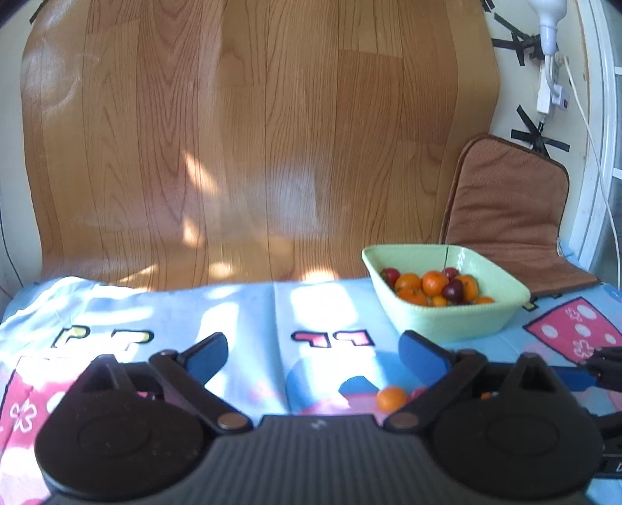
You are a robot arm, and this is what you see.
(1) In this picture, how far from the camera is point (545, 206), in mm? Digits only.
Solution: 464
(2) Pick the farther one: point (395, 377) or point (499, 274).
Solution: point (499, 274)
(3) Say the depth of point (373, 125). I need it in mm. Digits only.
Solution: 348
